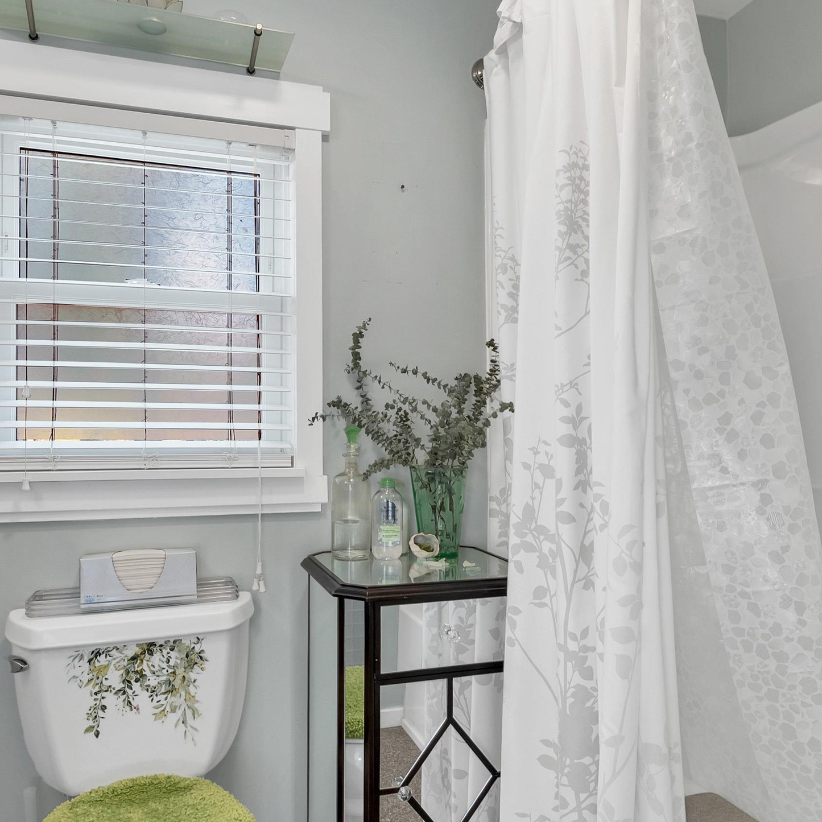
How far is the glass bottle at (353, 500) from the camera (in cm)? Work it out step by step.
Endpoints: (351, 424), (351, 559)
Actual span: about 31.6 cm
Span in the image = 559 - 424 = 135 px
Focal length: about 730 px
Distance from the camera = focal length * actual span / span in the image = 730 * 31.6 / 135 = 170.9 cm
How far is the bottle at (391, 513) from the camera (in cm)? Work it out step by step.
Endpoints: (390, 477), (389, 559)
Actual span: about 19.1 cm
Span in the image = sqrt((390 - 389)^2 + (559 - 477)^2) = 82 px
Distance from the camera = focal length * actual span / span in the image = 730 * 19.1 / 82 = 170.0 cm
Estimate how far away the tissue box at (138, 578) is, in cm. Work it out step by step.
Endpoints: (80, 581), (196, 573)
Actual span: about 24.4 cm
Span in the image = sqrt((196 - 80)^2 + (581 - 573)^2) = 116 px
Distance from the camera = focal length * actual span / span in the image = 730 * 24.4 / 116 = 153.6 cm
